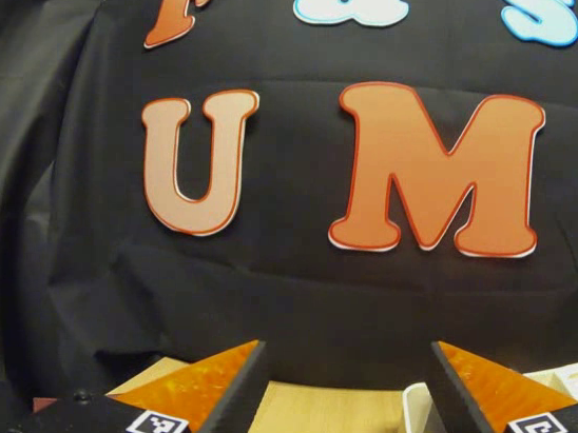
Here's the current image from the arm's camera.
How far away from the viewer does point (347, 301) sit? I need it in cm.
61.8 cm from the camera.
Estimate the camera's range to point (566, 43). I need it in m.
Looks like 0.410 m.
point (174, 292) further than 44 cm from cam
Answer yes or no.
Yes
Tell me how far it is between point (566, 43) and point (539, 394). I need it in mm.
About 731 mm, straight-line.
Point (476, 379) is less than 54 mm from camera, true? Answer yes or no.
No
